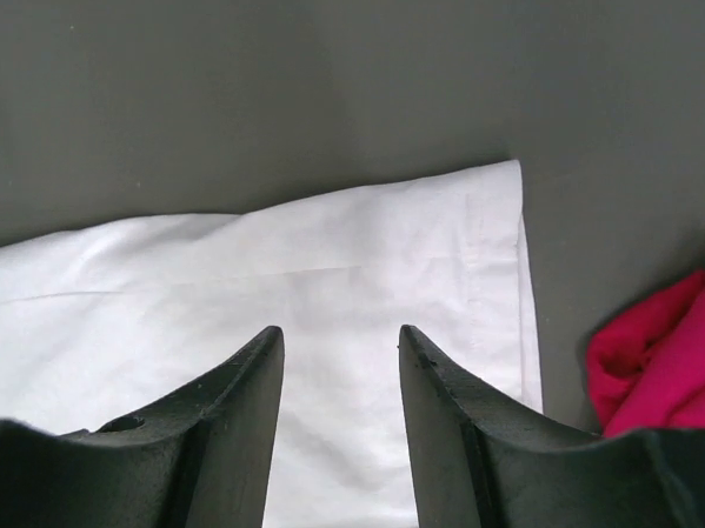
I want to know how far the point at (x=159, y=352) is from the point at (x=291, y=320). Measure in centimetres. Return JSON. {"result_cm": 8.3}
How far into the scene is the point at (x=159, y=352), counting from the camera, in centimetres? Return JSON. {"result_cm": 27.0}
What is the depth value of the point at (x=486, y=301), in centimetres? Return JSON. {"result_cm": 24.2}
Tell me which of the point at (x=87, y=385) and the point at (x=519, y=280) sits nearer to the lens. Return JSON. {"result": "point at (x=519, y=280)"}
How far from the camera would you say the point at (x=291, y=320) is, in centimetres? Return JSON. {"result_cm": 25.8}
Report the point-to-point distance between the point at (x=298, y=490) and the point at (x=519, y=280). Measure in centimetres. Return JSON. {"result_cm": 18.0}
Where along the depth axis is the point at (x=390, y=113), counting from the camera, in centimetres? Return JSON. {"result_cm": 23.1}
